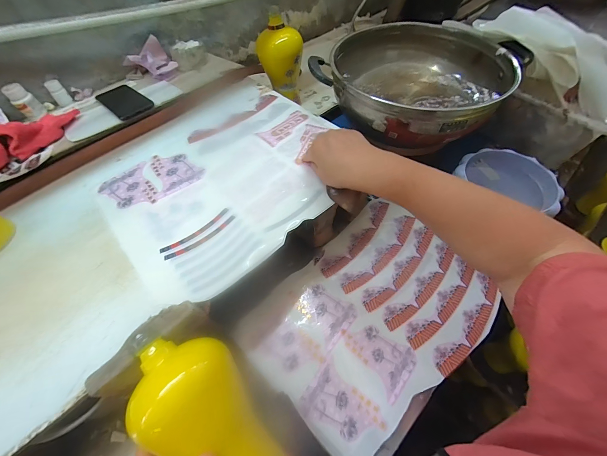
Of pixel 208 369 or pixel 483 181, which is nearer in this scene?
pixel 208 369

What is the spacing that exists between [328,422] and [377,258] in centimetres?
26.8

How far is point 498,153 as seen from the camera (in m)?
0.48

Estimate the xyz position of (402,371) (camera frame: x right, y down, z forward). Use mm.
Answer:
(140, 204, 379)

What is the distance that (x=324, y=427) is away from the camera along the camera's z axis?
35.6 cm

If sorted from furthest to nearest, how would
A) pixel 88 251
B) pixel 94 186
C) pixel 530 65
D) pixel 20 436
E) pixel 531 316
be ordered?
pixel 530 65
pixel 94 186
pixel 88 251
pixel 20 436
pixel 531 316

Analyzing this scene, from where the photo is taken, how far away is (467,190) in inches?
11.41

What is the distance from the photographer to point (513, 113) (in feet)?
1.92

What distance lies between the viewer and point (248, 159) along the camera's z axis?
0.46m

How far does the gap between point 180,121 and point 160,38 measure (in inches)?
12.65

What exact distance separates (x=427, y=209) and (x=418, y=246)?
0.22 m

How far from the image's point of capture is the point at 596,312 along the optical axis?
19.9 centimetres

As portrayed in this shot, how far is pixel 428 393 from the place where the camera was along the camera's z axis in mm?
376

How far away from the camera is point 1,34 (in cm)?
47.3

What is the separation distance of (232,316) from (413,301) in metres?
0.30

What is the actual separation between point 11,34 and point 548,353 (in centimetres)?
89.2

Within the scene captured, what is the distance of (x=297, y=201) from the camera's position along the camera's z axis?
1.338ft

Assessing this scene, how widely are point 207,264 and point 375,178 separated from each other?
0.805 ft

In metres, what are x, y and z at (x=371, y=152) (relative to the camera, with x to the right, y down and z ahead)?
(0.085, -0.093, 0.332)

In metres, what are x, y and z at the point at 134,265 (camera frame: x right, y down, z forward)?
(-0.232, 0.052, 0.366)

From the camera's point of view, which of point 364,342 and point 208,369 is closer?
point 208,369

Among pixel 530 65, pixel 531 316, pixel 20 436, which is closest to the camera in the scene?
pixel 531 316

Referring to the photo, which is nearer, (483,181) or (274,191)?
(274,191)
